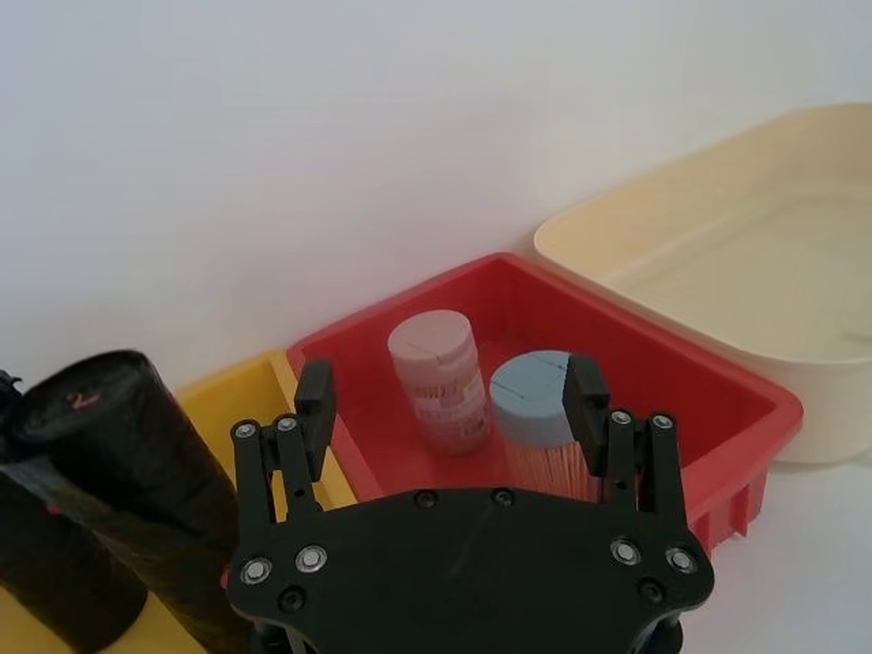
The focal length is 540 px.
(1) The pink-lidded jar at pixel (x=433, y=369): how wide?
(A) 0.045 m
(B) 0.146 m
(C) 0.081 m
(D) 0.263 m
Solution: A
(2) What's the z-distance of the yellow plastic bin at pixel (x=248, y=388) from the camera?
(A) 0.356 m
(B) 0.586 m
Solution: A
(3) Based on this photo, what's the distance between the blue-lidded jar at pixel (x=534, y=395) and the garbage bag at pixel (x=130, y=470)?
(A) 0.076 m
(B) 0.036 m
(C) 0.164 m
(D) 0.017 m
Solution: C
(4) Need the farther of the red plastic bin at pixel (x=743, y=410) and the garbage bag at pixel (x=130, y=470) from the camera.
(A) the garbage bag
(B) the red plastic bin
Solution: B
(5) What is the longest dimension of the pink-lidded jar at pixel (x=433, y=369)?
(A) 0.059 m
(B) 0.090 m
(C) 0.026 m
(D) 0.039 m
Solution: B
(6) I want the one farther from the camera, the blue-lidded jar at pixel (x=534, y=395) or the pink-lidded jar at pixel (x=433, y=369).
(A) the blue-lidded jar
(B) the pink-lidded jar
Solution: B
